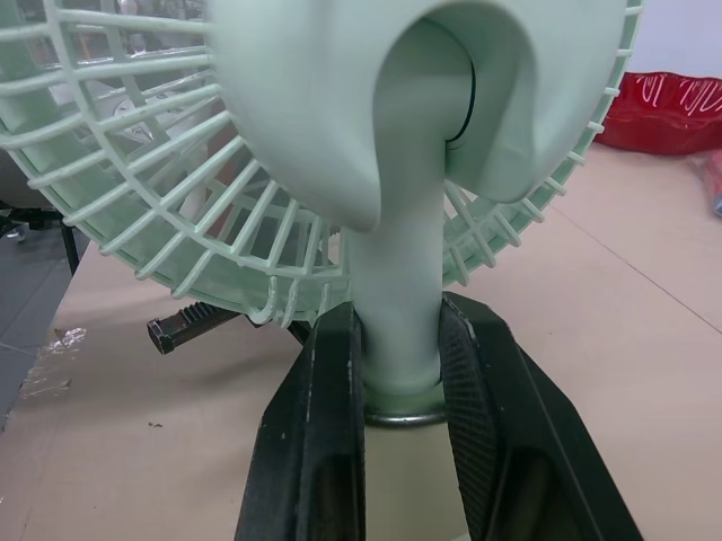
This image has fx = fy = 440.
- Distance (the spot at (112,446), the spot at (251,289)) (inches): 6
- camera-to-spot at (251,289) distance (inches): 4
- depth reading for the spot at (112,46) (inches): 3
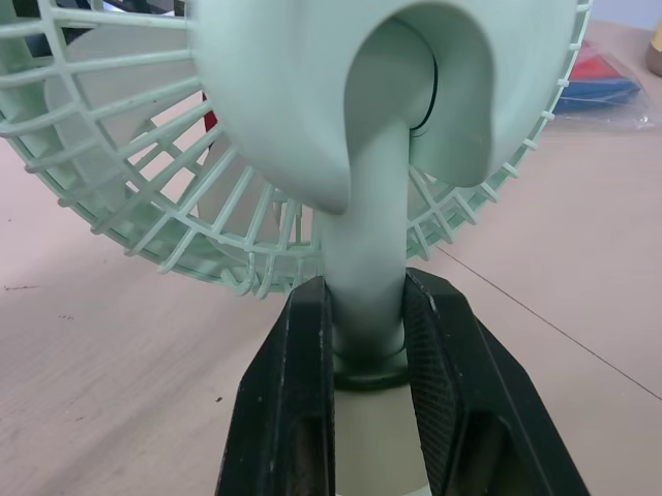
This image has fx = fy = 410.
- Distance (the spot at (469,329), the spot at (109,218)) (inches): 3
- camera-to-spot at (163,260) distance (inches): 4
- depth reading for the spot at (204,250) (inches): 4
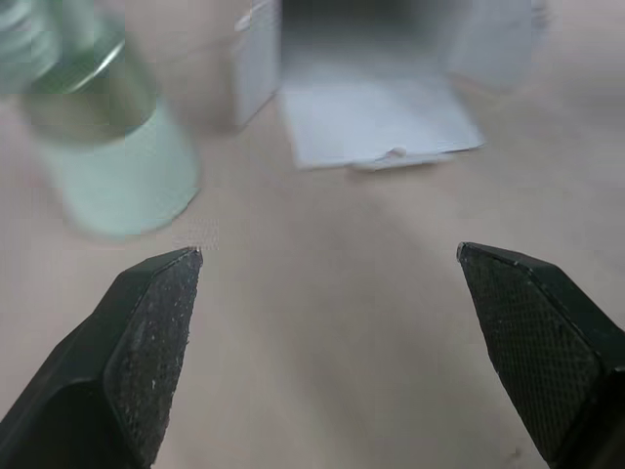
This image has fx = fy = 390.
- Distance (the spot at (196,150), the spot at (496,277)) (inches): 9
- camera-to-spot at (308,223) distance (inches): 9
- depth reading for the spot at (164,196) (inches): 9
